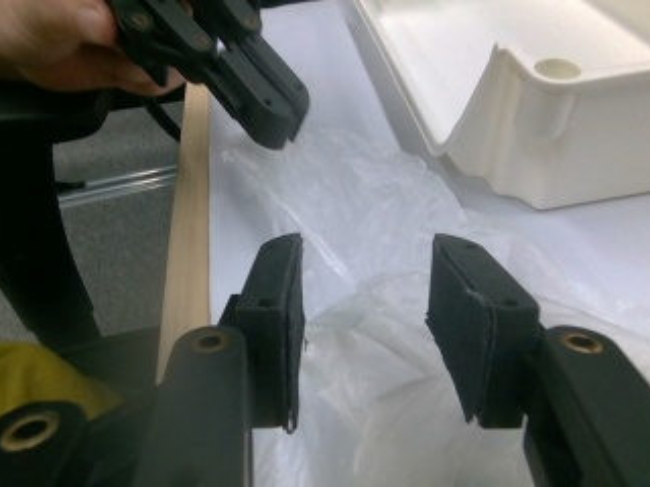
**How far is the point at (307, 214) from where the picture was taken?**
In this image, the depth of the point at (307, 214) is roughly 23.2 cm.

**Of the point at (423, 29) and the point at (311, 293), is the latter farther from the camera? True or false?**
False

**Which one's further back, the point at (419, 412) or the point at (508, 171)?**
Of the point at (419, 412) and the point at (508, 171), the more distant from the viewpoint is the point at (508, 171).

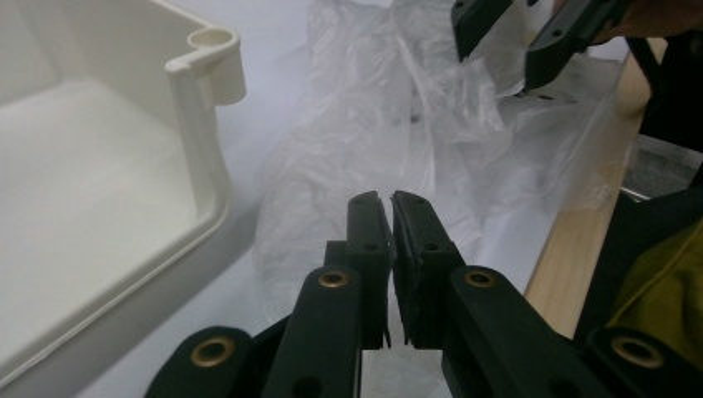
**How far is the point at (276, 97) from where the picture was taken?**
In this image, the depth of the point at (276, 97) is roughly 26.0 cm.

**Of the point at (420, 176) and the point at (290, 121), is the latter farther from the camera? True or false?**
True

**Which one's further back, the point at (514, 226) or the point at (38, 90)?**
Of the point at (514, 226) and the point at (38, 90), the more distant from the viewpoint is the point at (38, 90).

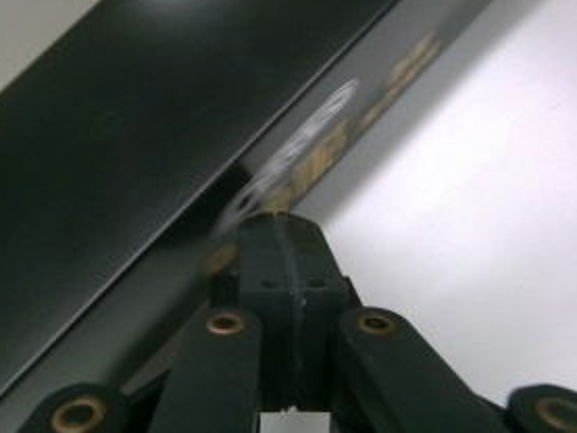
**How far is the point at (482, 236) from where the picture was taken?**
In this image, the depth of the point at (482, 236) is roughly 13.0 cm.

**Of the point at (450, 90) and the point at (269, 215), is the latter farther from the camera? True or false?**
False

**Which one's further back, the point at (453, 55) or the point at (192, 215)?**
Of the point at (453, 55) and the point at (192, 215), the more distant from the viewpoint is the point at (453, 55).

